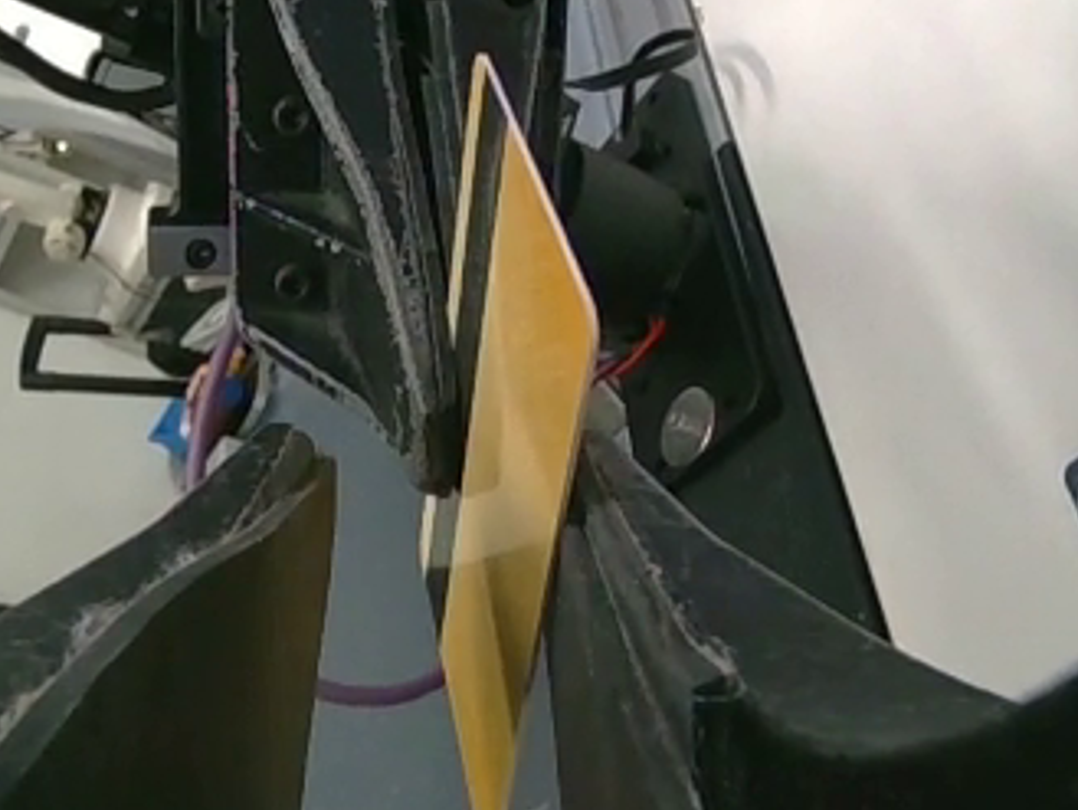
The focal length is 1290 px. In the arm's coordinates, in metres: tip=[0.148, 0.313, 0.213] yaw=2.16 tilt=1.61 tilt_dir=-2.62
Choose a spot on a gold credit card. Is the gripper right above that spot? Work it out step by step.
Gold credit card: pixel (522, 326)
Where the gripper would land: (476, 463)
Offset right in the picture ≈ 0.024 m
Offset up in the picture ≈ -0.003 m
Picture right, in the arm's axes = (cos(yaw), sin(yaw)) = (cos(2.16), sin(2.16)) = (-0.556, 0.831)
Picture up, in the arm's axes = (-sin(yaw), cos(yaw)) = (-0.831, -0.556)
Move = offset right × picture right + offset up × picture up = 0.024 × (-0.556, 0.831) + (-0.003) × (-0.831, -0.556) = (-0.011, 0.022) m
Target = tip + move = (0.148, 0.313) + (-0.011, 0.022) = (0.137, 0.335) m
Length of the move = √((-0.011)² + 0.022²) = 0.025 m
Lined up (within 0.02 m)? 0.025 ≥ 0.02, so no
